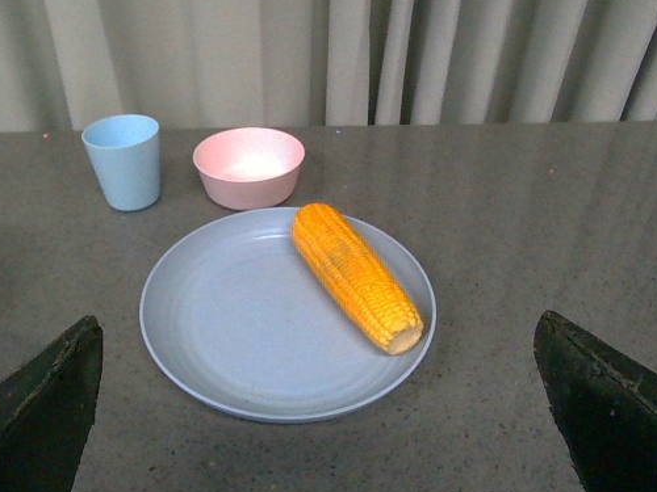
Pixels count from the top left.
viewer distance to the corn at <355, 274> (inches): 15.6
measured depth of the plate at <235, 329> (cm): 40.6
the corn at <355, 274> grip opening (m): 0.047
